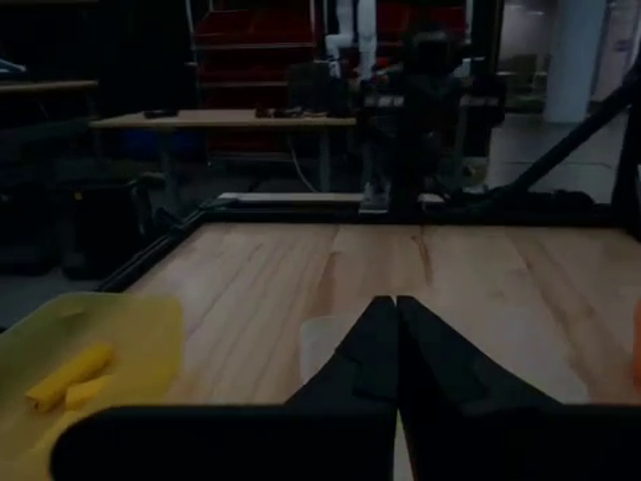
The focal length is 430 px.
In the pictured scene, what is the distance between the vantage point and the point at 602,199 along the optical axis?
0.742 meters

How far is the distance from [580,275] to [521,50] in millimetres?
4684

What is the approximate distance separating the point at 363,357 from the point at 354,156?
9.916 feet

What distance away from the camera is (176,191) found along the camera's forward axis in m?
3.344

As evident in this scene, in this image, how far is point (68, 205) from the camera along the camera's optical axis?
2366mm

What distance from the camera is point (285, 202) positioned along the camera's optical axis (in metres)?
0.831

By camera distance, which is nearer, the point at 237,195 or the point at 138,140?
the point at 237,195

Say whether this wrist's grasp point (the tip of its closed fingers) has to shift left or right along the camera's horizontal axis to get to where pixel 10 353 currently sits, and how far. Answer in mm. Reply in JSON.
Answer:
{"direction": "left", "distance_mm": 276}

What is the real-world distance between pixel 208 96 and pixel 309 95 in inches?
44.48

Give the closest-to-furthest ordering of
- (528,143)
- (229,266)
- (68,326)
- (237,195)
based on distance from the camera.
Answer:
1. (68,326)
2. (229,266)
3. (237,195)
4. (528,143)

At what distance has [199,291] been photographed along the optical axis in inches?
22.09

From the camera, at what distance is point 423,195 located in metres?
0.789

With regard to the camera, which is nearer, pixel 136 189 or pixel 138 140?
pixel 136 189

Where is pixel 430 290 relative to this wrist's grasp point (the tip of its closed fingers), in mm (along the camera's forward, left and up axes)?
(421, -118, -42)

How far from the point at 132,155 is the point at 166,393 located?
11.721 ft

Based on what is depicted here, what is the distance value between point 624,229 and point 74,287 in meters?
2.430

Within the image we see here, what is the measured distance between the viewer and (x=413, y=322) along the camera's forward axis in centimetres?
8.8

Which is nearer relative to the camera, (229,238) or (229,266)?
(229,266)

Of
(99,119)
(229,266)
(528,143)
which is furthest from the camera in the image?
(528,143)

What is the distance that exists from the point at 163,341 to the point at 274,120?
2.519 metres

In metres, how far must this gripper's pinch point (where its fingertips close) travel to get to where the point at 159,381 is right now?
0.339

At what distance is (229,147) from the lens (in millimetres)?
3527

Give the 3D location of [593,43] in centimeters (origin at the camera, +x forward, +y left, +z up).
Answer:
(414.8, -277.5, 200.7)

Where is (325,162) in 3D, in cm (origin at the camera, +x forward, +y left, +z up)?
(301.5, -3.8, 54.1)

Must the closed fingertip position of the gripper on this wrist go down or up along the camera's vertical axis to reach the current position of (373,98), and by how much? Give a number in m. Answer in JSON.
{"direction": "up", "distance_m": 0.204}

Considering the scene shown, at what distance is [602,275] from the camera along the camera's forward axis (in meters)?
0.533

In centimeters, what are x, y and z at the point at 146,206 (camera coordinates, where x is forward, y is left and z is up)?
(251.8, 97.2, 19.1)
